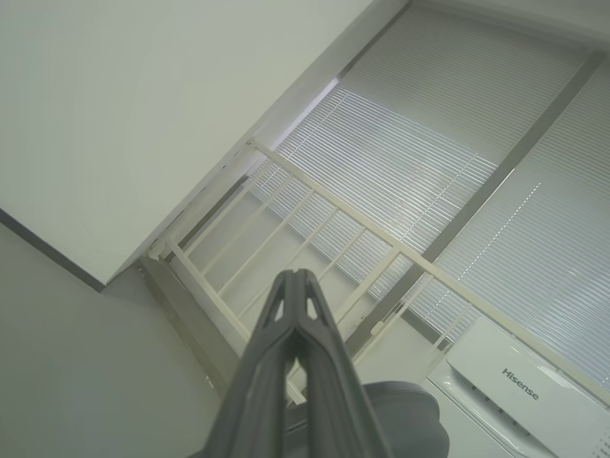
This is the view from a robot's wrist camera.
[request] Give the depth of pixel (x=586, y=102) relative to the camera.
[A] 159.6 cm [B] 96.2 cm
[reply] [A]
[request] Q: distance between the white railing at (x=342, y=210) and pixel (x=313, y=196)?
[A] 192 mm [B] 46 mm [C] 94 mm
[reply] [A]
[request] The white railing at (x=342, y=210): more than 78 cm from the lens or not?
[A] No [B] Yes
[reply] [B]
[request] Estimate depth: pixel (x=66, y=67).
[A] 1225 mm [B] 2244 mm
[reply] [A]
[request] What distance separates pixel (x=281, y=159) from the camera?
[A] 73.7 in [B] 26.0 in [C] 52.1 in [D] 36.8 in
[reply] [A]
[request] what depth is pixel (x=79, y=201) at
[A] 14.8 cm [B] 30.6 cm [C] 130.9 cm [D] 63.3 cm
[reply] [C]
